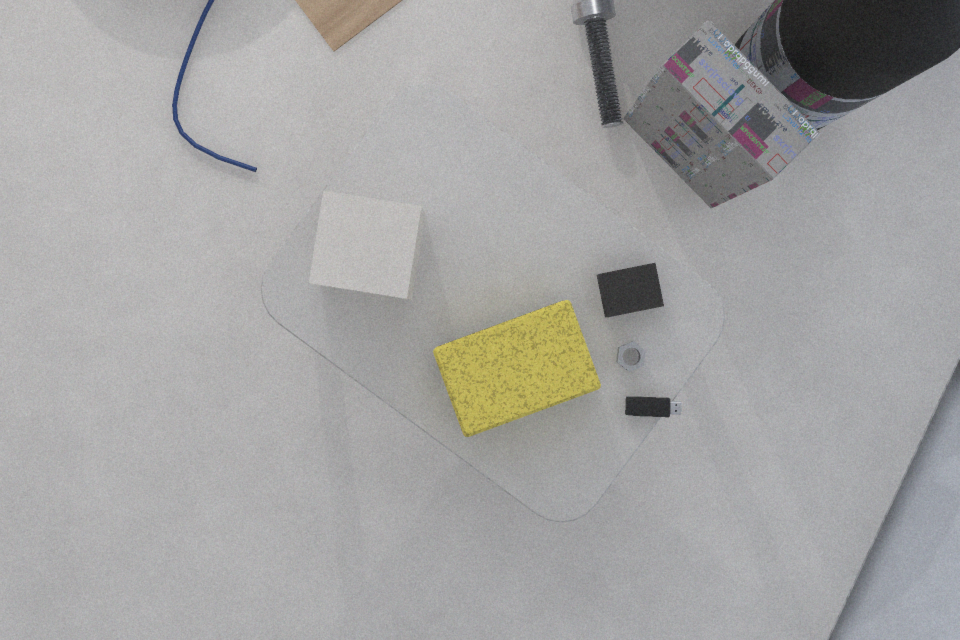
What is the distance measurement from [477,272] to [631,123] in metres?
0.190

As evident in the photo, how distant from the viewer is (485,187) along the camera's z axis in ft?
2.436

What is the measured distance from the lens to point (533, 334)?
2.322 feet

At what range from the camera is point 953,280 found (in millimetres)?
865

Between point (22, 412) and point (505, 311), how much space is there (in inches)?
14.61

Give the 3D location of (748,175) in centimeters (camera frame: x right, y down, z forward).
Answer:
(15.9, -8.5, 71.6)

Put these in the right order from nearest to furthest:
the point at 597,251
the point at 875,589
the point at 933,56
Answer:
the point at 933,56 < the point at 597,251 < the point at 875,589

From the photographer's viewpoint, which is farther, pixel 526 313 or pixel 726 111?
pixel 526 313

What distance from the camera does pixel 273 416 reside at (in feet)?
2.839

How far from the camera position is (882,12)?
1.973 ft

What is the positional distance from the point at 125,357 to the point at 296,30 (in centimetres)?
26.4

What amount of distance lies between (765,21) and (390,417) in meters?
0.369

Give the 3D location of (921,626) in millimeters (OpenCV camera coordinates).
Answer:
(274, 190, 750)

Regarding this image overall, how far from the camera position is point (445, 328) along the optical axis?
2.437 ft

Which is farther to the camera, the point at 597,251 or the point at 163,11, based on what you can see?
the point at 163,11

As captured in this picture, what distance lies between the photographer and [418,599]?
866 mm

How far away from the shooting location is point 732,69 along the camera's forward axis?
680mm

